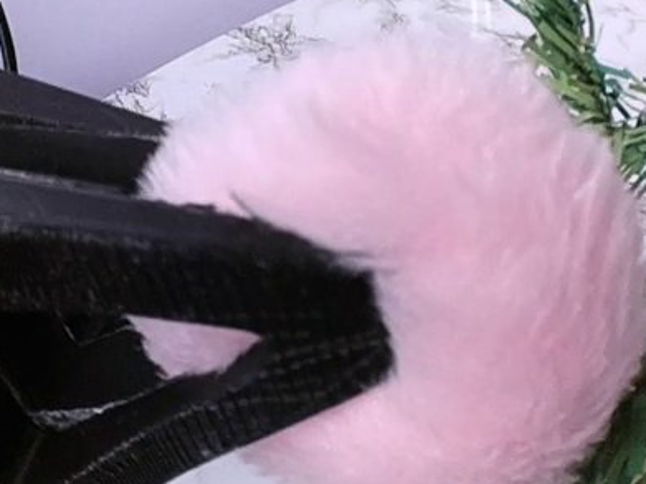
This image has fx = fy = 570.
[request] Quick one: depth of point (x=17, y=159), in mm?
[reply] 70 millimetres
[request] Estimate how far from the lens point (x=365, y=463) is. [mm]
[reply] 60 millimetres
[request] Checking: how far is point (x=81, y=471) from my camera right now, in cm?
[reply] 6.7 centimetres
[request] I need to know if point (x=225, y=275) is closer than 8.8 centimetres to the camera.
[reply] yes
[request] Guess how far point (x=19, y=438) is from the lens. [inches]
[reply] 2.9 inches
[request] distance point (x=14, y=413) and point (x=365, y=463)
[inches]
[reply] 2.1 inches
